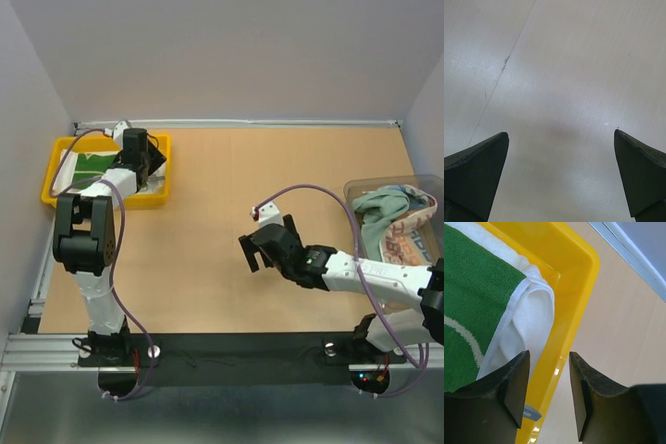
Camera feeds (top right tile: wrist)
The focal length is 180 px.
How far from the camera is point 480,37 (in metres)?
0.23

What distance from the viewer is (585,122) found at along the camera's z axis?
230mm

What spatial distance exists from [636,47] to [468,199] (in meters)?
0.25

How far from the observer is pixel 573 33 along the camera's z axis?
0.23 metres

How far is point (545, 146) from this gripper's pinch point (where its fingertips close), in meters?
0.08

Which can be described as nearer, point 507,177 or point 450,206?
point 450,206

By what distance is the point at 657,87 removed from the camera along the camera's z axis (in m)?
0.24

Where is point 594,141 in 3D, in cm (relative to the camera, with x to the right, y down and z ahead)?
(5.0, 3.8, 22.9)

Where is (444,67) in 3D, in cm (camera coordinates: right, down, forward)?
(-12.9, -5.1, 22.1)

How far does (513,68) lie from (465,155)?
14.9 centimetres

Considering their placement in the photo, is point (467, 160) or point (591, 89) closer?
point (467, 160)

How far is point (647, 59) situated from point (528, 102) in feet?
0.56

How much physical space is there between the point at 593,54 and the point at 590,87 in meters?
0.04

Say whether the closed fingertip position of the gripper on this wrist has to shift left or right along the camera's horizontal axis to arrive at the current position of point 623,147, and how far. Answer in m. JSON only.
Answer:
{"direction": "right", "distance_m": 0.042}

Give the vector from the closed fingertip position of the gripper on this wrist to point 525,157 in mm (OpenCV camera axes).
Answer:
(-40, 36, 74)

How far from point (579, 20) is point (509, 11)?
3.50 inches

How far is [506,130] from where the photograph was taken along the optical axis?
222 millimetres

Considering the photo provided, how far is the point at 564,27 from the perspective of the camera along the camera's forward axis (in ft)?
0.77

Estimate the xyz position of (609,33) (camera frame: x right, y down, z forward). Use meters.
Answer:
(0.071, -0.102, 0.237)

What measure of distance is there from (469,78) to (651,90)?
0.23 metres

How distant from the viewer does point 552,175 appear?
0.22 m

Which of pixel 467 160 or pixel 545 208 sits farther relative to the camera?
pixel 545 208

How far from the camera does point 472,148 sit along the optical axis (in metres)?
0.11

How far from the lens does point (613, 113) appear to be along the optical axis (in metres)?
0.23

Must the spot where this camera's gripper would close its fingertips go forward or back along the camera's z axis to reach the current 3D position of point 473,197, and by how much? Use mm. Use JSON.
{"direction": "back", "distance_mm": 52}
